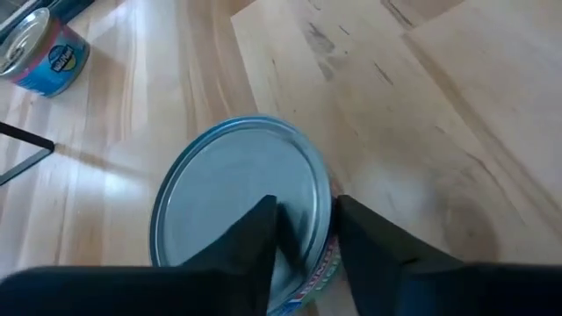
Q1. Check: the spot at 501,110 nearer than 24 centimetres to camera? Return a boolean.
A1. true

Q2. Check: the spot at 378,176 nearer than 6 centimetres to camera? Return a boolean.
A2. false

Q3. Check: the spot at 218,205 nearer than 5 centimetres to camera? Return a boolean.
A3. false

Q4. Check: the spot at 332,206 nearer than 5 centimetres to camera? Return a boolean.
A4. false

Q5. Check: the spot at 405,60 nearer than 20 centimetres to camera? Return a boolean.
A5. true

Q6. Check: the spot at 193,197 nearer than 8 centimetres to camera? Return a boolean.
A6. false

